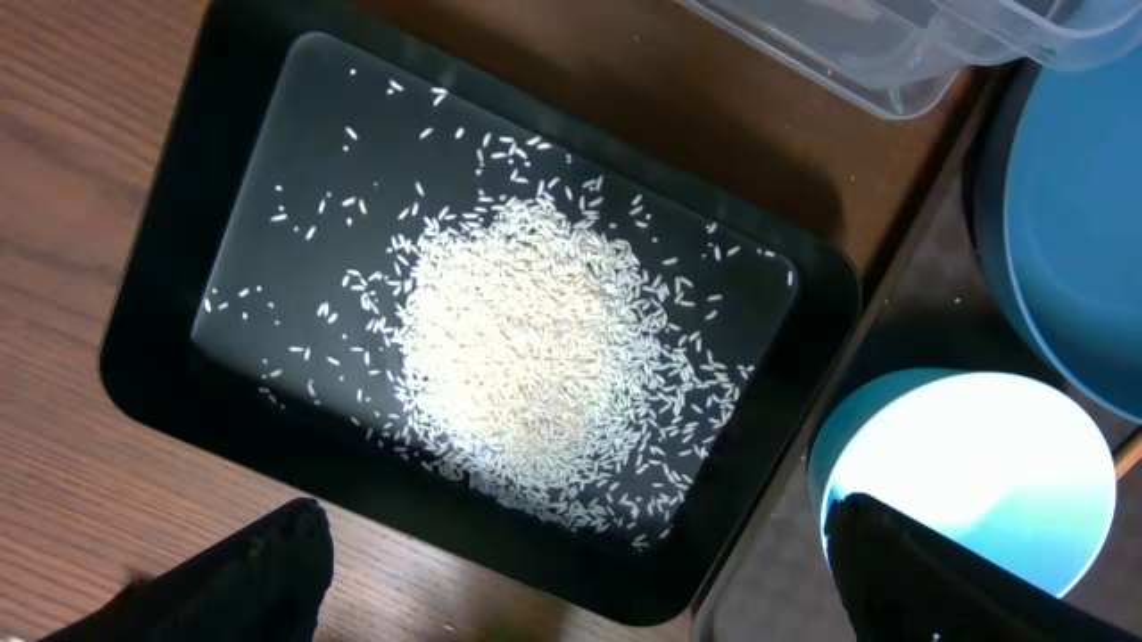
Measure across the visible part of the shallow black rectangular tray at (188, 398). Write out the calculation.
True span ≈ 27.6 cm
Opposite edges: (156, 176), (787, 446)
Span in pixels = √((787 − 156)² + (446 − 176)²) = 686 px
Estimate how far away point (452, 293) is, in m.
0.264
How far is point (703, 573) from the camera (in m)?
0.259
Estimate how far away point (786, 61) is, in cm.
24.2
